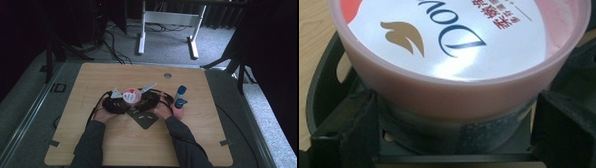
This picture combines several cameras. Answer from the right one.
The spot at column 586, row 157 is less than 5.3in from camera, true? Yes or no?
=> Yes
What depth would a depth sensor at the camera report for the jar located at column 454, row 28 (inches)? Digits only.
=> 3.5
Let me know the depth of the spot at column 420, row 10. [inches] Digits only.
=> 3.7
What is the distance between the camera and the spot at column 498, row 120 (inches)? Digits only.
=> 3.8
Taking depth into account, what's the distance between the jar located at column 454, row 28 and the spot at column 498, row 120 (inches)? Digits only.
=> 1.4
